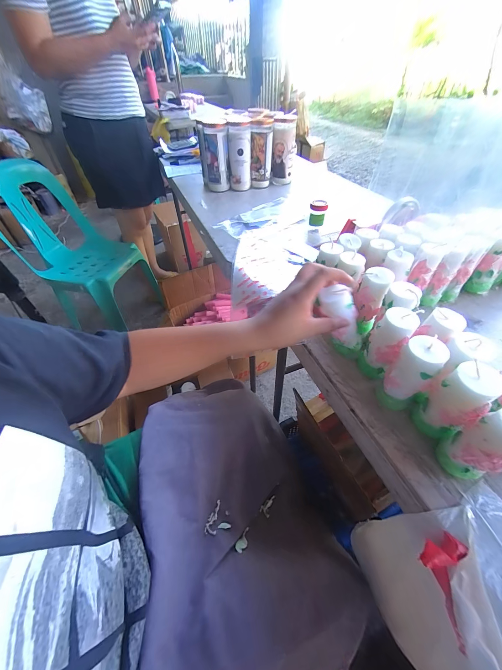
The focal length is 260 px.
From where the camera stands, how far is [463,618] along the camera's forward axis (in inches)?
8.58

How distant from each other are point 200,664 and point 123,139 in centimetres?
127.0

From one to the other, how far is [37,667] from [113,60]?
4.707ft

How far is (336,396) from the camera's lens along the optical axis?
0.361 metres

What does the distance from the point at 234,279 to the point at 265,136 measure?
572 mm

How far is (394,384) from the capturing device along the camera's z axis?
29.5 centimetres

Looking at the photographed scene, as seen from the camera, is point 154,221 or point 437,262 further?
point 154,221

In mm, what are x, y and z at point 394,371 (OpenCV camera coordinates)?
(163, 42, 290)

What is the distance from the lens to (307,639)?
1.013ft

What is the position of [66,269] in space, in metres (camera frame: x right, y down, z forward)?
(-0.842, -0.297, 1.171)

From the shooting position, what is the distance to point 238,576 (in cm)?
35.9

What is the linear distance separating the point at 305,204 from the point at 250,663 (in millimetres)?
1102

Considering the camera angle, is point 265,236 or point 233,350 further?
point 265,236

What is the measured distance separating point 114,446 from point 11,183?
1.244 metres

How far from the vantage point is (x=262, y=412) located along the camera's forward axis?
0.563 m

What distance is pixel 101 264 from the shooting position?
1.173 metres

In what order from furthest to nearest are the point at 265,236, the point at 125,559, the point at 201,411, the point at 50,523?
the point at 265,236 → the point at 201,411 → the point at 125,559 → the point at 50,523

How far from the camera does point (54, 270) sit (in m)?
1.176

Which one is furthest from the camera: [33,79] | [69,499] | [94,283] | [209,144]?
[33,79]

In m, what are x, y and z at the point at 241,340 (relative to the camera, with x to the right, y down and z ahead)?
(-0.012, 0.007, 0.327)

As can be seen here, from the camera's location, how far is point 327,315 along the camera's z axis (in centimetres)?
33.8

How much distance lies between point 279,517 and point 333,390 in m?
0.264
